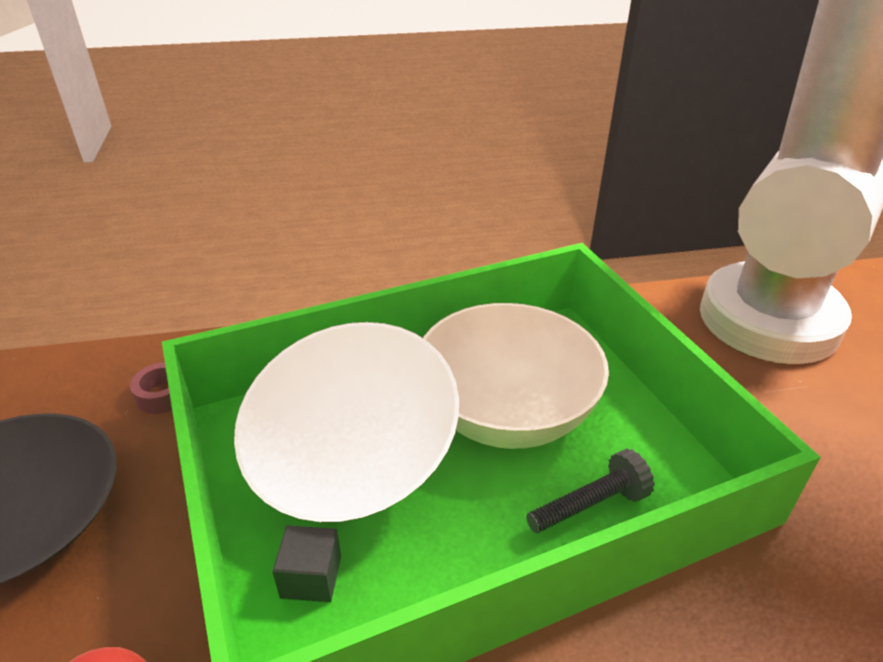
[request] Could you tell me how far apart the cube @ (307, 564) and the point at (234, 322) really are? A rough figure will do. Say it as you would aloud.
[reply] One thousand seven hundred fifty-four millimetres
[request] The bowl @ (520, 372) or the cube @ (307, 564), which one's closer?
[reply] The cube
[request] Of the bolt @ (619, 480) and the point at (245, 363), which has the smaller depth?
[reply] The bolt @ (619, 480)
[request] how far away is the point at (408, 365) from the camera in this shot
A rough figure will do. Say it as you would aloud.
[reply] Five hundred thirty-five millimetres
